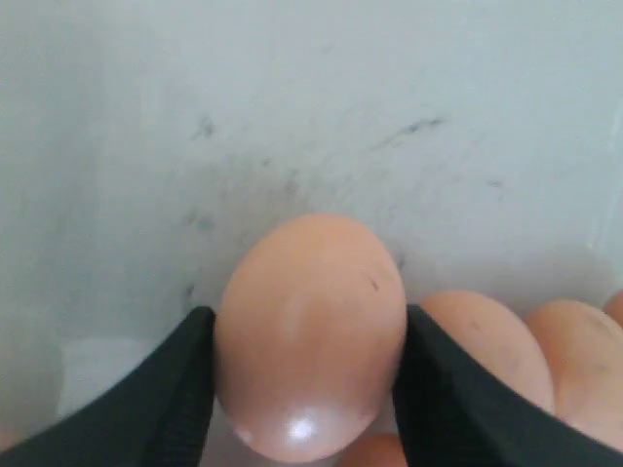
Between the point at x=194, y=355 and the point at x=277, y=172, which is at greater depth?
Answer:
The point at x=277, y=172
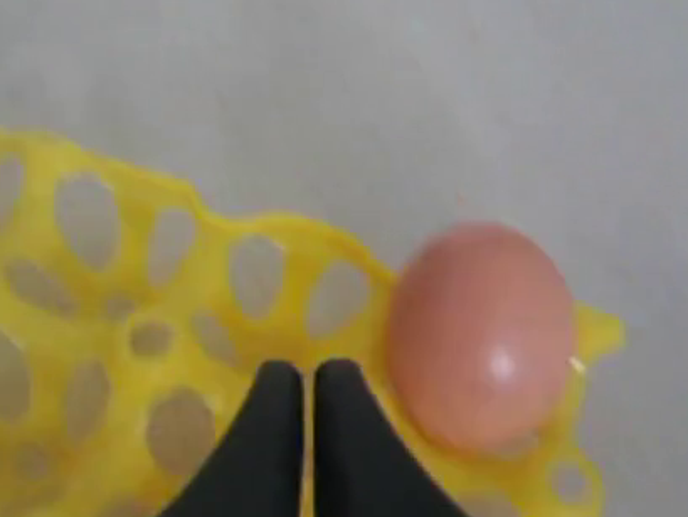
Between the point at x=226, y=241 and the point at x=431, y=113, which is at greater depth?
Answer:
The point at x=431, y=113
